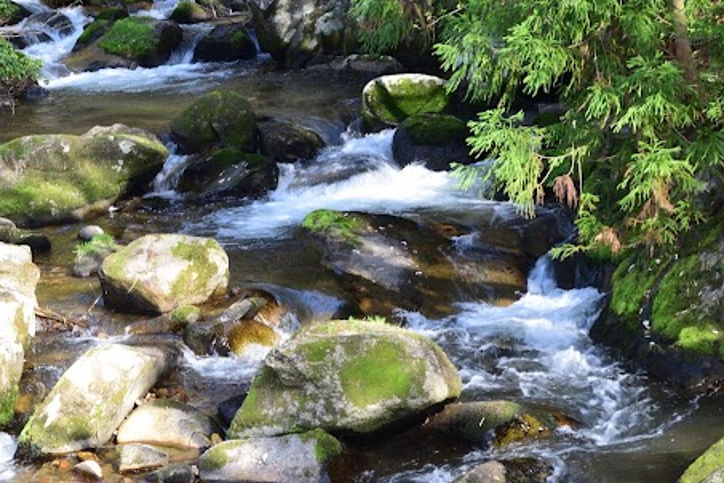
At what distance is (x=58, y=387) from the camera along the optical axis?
8.23 m

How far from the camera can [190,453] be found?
8064 mm

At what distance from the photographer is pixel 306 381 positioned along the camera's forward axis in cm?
807

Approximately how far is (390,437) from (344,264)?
350cm

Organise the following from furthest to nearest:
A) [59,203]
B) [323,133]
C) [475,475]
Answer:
[323,133]
[59,203]
[475,475]

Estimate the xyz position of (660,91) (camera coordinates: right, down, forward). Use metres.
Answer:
(2.46, -1.24, 8.20)

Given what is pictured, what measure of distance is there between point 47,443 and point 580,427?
14.3 feet

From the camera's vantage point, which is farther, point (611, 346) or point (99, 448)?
point (611, 346)

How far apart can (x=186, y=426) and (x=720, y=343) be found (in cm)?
452

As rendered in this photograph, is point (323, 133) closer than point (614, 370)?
No

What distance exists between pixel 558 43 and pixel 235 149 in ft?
24.4

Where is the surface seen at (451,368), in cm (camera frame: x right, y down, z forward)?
(76, 109, 853)

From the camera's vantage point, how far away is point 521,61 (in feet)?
27.9

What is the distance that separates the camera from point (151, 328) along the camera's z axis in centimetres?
1016

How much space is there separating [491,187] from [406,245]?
88.1 inches

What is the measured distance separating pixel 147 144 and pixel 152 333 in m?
4.94

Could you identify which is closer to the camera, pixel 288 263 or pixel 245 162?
pixel 288 263

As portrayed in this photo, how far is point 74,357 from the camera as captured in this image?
957 cm

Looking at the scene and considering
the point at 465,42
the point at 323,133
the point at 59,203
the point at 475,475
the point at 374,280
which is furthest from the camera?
the point at 323,133

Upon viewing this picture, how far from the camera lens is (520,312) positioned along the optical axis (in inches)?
414

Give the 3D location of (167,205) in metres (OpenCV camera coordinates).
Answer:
(-2.80, -0.52, 13.98)

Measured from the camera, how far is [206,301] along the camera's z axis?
10.6 m

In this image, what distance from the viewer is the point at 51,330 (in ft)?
33.2
